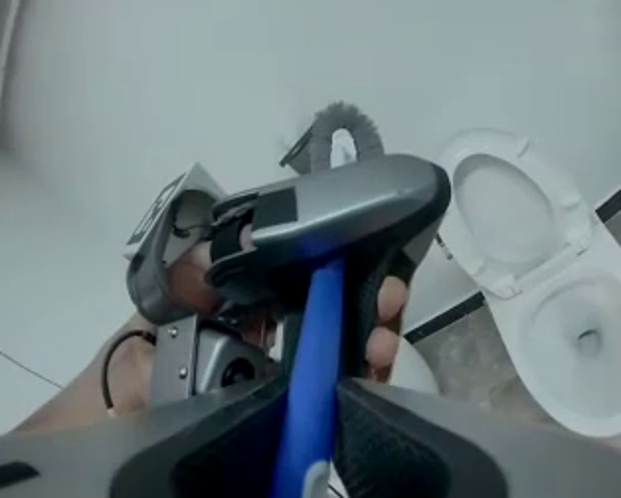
Estimate depth: point column 234, row 34. Reply in plain English.
Depth: 83.0 cm.
Give the depth of the narrow blue strip relative to the camera. Reply in plain English. Answer "N/A" if you can't see it.
Estimated at 10.2 cm.
the depth at point column 157, row 16? Reply in plain English.
About 81.3 cm.
